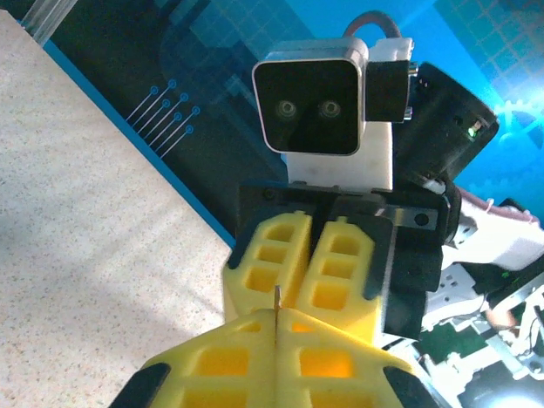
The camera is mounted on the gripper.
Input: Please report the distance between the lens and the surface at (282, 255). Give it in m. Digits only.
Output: 0.127
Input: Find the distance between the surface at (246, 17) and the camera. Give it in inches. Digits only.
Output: 26.1
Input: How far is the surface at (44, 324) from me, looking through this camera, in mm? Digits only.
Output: 327
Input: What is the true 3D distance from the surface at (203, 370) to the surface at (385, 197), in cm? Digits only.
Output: 11.9
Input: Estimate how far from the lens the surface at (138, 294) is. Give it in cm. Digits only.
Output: 44.6
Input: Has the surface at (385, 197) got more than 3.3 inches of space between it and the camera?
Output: yep
